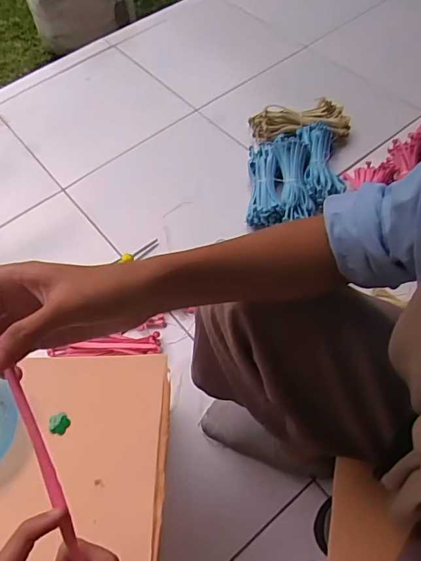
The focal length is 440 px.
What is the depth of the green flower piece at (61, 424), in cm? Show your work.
Endpoints: (59, 412), (59, 435)
Actual size ≈ 2.6 cm
Size in pixels = 435 - 412 = 23 px
Depth = focal length * actual size / size in pixels = 440 * 2.6 / 23 = 49.7 cm
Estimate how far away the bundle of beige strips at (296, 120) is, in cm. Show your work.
Endpoints: (248, 121), (350, 122)
Actual size ≈ 23.9 cm
Size in pixels = sqrt((350 - 248)^2 + (122 - 121)^2) = 102 px
Depth = focal length * actual size / size in pixels = 440 * 23.9 / 102 = 103.1 cm
